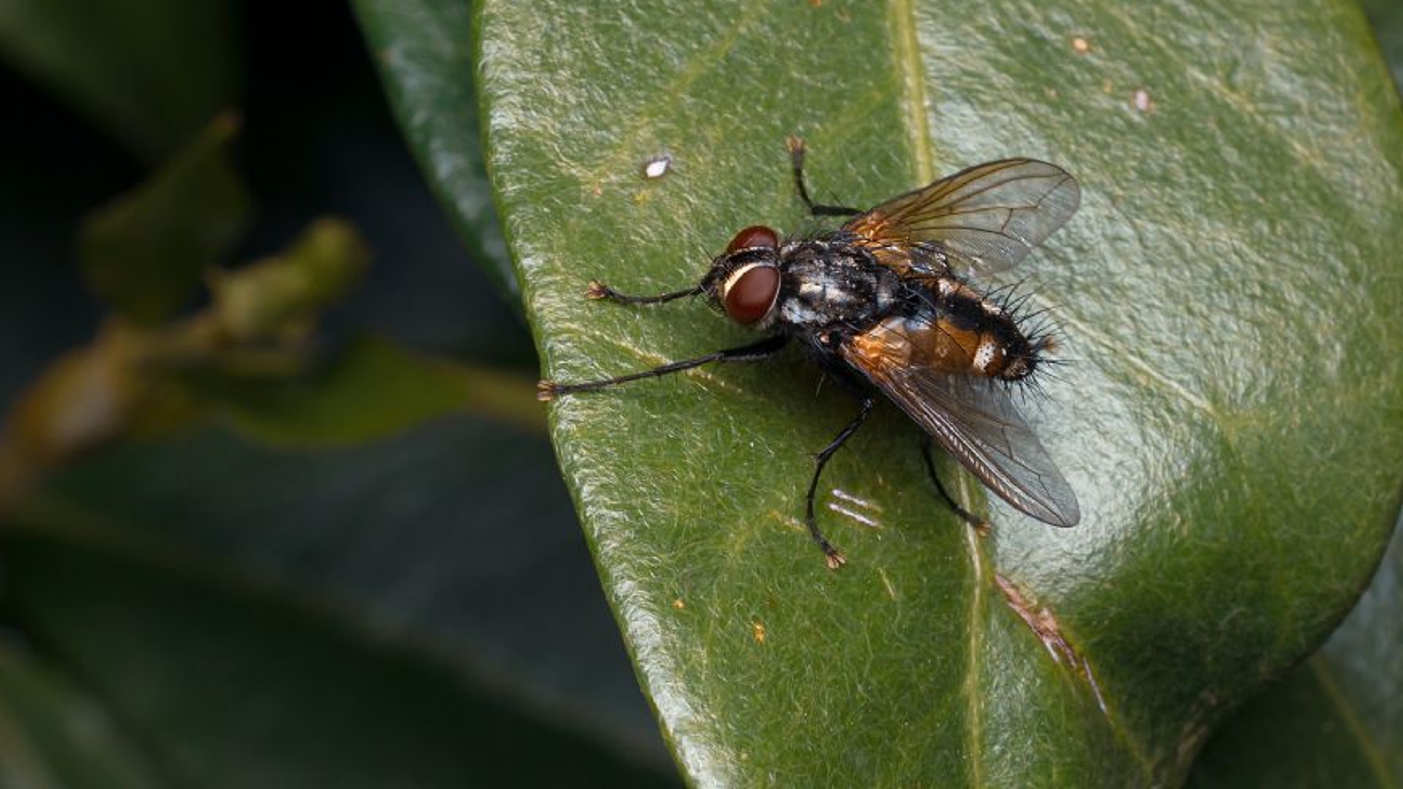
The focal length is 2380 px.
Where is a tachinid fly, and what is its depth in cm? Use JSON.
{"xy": [905, 321], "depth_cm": 7.6}
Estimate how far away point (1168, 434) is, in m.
0.065
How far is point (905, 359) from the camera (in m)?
0.075
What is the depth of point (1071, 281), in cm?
6.7
